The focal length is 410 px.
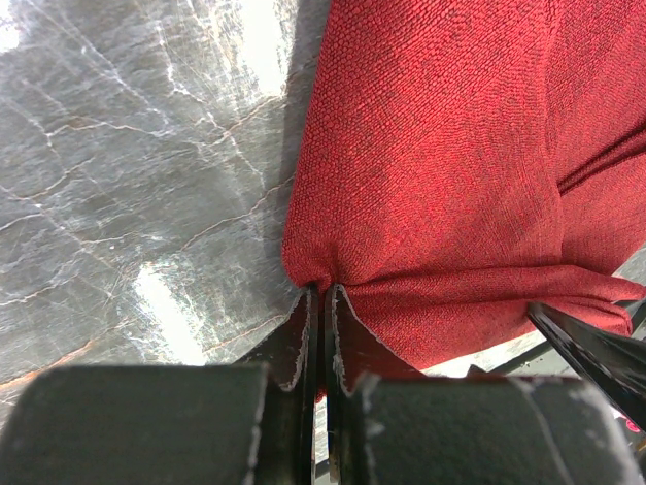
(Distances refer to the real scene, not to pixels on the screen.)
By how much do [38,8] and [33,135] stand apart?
0.025 metres

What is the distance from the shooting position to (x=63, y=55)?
0.254ft

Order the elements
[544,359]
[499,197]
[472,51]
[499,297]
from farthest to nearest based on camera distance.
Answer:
[544,359] > [499,297] > [499,197] > [472,51]

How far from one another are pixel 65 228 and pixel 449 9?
0.355ft

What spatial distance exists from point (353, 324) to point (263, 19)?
7.4 cm

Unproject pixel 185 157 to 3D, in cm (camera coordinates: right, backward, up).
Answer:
(-3.4, -10.0, 2.1)

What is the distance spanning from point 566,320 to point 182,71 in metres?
0.173

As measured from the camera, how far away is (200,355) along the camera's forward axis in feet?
0.485

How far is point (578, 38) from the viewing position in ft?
0.413

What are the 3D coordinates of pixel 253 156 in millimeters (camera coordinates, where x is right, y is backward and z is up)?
(-18, -108, 23)

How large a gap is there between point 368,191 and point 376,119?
0.074ft

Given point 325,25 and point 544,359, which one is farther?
point 544,359

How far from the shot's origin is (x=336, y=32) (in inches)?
3.71

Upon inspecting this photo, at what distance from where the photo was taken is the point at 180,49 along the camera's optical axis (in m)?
0.085

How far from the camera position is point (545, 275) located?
19.9 centimetres

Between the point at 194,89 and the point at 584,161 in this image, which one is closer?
the point at 194,89

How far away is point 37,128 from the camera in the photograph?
8.3cm

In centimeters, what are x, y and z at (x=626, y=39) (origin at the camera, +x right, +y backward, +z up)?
(10.5, -13.7, 7.0)

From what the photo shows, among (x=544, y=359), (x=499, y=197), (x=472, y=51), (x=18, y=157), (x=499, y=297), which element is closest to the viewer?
(x=18, y=157)

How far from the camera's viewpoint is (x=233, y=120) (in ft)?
0.327

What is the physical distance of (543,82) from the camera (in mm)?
128

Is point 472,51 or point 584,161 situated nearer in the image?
point 472,51
